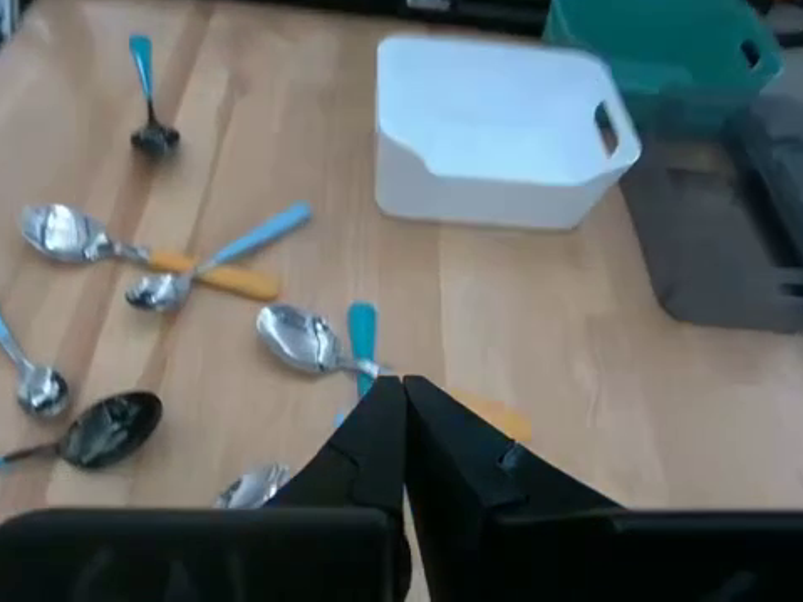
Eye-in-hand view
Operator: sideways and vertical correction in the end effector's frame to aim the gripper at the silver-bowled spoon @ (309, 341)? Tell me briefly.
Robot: Go 0.04 m left and 0.09 m down.
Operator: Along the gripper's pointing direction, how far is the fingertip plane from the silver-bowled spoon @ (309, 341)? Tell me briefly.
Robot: Approx. 0.23 m.
